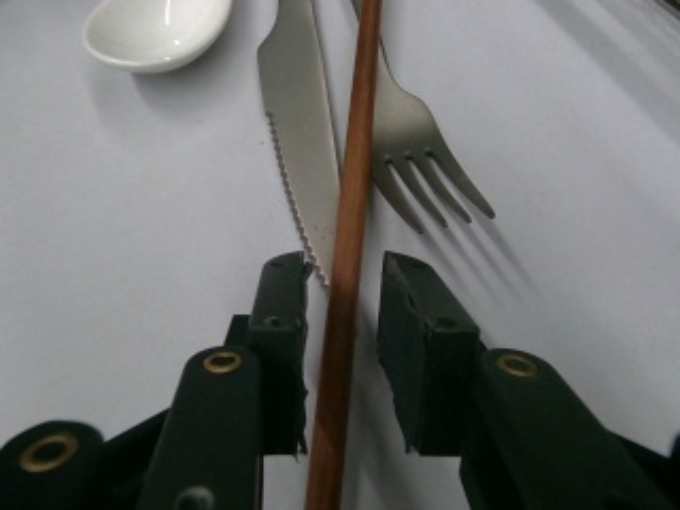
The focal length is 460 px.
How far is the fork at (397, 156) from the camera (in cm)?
13.4
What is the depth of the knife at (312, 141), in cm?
13.8
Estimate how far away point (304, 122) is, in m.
0.141
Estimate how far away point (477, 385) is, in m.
0.067
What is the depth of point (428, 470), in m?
0.107
